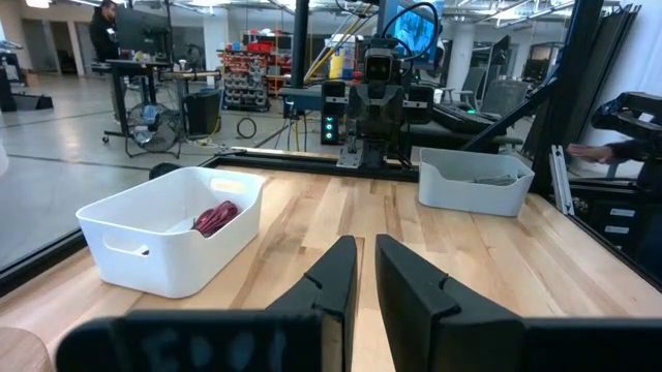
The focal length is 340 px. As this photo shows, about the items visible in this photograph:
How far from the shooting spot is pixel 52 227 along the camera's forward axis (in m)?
1.689

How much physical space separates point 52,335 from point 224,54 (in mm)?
3729

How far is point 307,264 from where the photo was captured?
1.157ft

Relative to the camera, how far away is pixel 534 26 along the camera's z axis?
2.720 meters

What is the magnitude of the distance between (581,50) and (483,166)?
0.276 m

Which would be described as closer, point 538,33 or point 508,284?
point 508,284

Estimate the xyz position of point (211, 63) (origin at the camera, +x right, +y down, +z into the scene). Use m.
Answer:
(-1.356, -1.396, 3.690)

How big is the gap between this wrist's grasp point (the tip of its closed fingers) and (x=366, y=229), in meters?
0.304

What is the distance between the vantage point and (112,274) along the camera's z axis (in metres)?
0.314

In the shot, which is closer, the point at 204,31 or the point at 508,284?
the point at 508,284

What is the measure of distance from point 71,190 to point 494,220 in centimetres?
246.0

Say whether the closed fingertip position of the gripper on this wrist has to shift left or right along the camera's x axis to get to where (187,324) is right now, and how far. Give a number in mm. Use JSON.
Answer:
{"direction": "left", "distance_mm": 26}

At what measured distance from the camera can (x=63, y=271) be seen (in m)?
0.336

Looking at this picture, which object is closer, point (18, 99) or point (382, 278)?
point (382, 278)

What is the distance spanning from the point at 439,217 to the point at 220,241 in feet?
0.899

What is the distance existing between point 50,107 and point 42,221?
113.20 inches

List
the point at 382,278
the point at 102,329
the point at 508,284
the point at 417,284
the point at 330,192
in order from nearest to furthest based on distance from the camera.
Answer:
the point at 102,329 < the point at 417,284 < the point at 382,278 < the point at 508,284 < the point at 330,192

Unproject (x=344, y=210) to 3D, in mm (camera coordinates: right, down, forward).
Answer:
(15, 28, 452)

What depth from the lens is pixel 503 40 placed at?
274.3 centimetres

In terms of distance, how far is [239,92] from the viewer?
3.675 m

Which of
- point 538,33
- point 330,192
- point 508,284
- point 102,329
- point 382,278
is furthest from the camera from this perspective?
point 538,33

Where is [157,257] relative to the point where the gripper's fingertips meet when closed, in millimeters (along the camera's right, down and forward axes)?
(-161, 39, 175)

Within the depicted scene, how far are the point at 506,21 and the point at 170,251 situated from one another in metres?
3.276

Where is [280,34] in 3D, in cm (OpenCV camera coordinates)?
(-54.5, -158.8, 341.7)

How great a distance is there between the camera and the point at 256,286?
1.048ft

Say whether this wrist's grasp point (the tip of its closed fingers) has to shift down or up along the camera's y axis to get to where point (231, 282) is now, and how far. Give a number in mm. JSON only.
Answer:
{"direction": "down", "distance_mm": 72}

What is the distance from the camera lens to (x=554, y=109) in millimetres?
633
